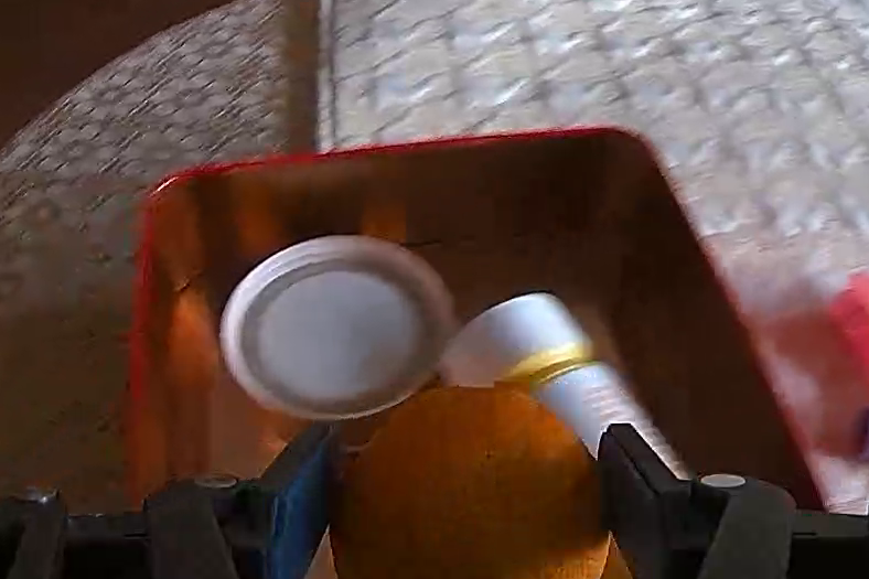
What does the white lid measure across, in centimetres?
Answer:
7.8 cm
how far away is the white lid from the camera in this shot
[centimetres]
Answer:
27.7 cm
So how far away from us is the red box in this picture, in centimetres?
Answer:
29.6 cm
